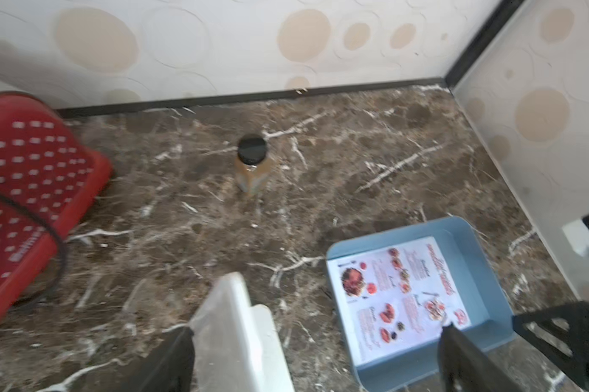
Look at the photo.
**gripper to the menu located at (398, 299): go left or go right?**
right

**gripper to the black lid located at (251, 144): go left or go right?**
left

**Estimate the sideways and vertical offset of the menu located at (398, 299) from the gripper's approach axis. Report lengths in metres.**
right by 0.132 metres; down by 0.268 metres

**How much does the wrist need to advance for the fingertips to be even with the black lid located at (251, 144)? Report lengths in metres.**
0.314 metres

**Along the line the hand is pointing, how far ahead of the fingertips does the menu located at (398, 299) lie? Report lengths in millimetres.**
258 millimetres

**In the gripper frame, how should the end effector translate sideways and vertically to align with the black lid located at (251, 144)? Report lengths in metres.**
left by 0.088 metres; down by 0.048 metres

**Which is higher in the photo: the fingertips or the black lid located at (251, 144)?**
the black lid located at (251, 144)

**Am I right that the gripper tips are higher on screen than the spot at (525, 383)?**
yes

